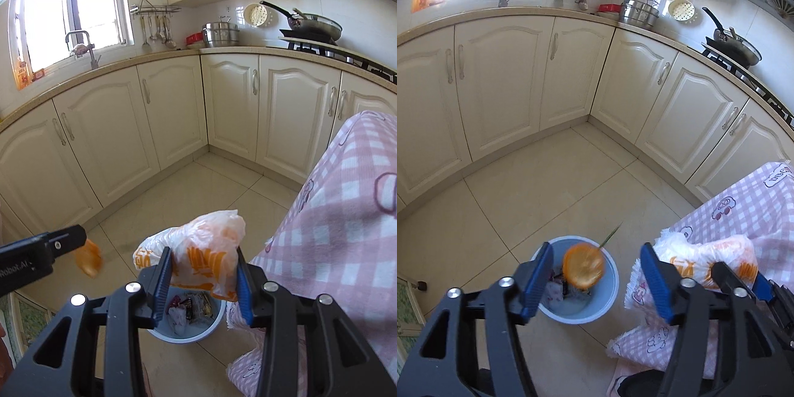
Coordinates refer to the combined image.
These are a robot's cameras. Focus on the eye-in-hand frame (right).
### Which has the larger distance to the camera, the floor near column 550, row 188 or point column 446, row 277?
The floor near column 550, row 188

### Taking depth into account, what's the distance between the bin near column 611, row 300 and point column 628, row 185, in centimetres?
73.2 cm

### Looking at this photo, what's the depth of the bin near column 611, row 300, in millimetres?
449 mm

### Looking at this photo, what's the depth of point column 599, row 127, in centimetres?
132.1 cm

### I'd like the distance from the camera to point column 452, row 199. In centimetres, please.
73.9 cm

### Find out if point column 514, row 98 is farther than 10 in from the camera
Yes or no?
Yes

